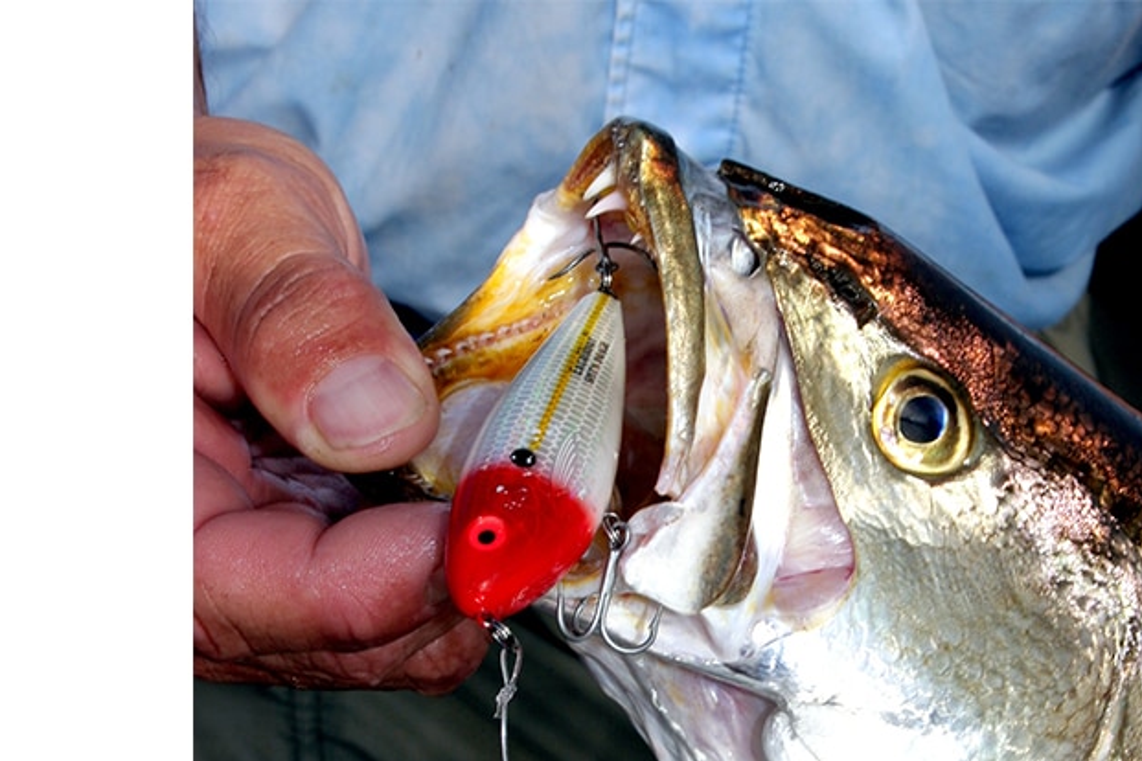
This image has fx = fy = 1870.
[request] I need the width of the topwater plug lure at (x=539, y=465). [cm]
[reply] ~2.5cm
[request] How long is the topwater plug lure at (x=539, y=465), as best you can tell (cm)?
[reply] ~6.7cm
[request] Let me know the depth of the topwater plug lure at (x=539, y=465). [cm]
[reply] ~32.8cm
